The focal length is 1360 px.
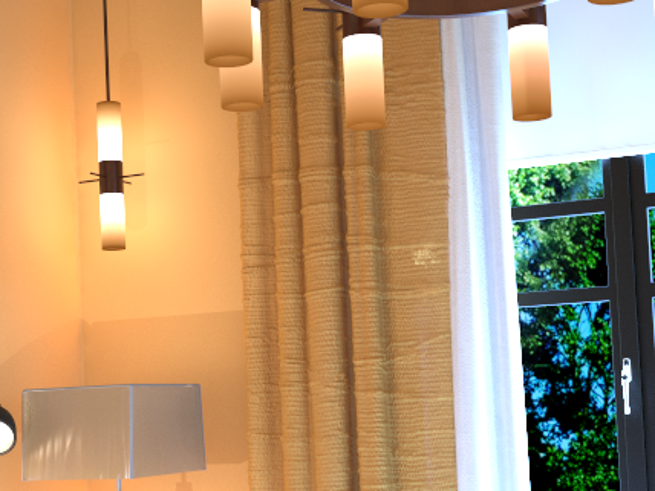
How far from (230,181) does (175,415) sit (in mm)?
933

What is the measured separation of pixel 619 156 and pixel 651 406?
84 cm

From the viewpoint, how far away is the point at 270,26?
4679 millimetres

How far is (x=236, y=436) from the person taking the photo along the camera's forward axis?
15.8ft

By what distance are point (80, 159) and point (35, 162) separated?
0.27 meters

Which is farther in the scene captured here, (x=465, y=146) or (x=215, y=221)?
(x=215, y=221)

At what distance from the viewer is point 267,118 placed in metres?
4.73

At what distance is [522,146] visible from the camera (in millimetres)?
4746

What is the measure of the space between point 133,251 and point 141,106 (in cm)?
55

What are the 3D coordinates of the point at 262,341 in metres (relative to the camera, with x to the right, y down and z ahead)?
(-0.22, 0.33, 4.62)

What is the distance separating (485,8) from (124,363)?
256 cm

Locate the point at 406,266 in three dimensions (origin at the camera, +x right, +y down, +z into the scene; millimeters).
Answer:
(256, 72, 4465)

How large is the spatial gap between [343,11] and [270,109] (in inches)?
66.2

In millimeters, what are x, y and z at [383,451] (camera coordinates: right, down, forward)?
(181, 671, 4386)

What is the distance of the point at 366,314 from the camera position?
4.45 m

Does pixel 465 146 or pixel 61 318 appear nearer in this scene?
pixel 465 146

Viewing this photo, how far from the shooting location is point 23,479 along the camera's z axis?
4325 mm

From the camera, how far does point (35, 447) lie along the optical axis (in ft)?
14.2

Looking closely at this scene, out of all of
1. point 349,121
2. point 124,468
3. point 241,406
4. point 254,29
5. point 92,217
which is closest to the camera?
point 254,29

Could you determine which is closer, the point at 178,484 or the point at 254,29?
the point at 254,29

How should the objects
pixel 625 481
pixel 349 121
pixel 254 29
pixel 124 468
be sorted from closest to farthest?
1. pixel 254 29
2. pixel 349 121
3. pixel 124 468
4. pixel 625 481

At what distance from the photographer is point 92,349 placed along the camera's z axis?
5.08 m

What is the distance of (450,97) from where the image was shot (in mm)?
4473
